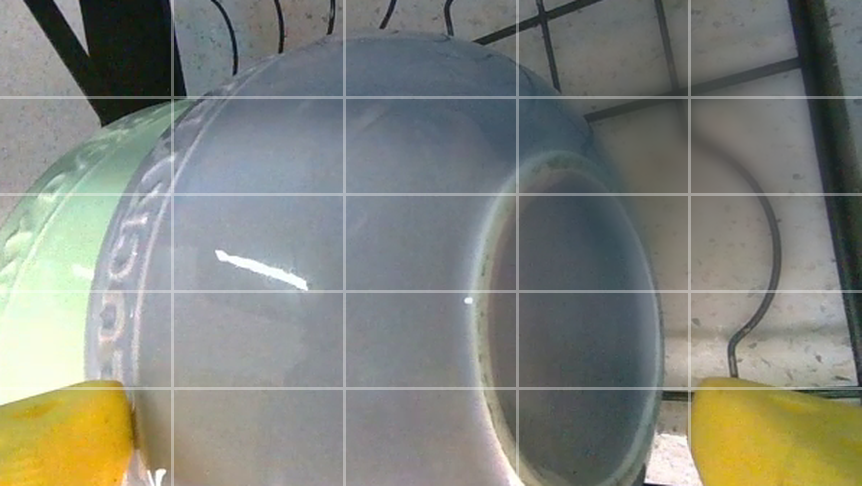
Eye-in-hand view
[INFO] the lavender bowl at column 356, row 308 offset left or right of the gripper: left by 8 millimeters
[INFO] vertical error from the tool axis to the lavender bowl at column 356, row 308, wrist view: up by 21 millimeters
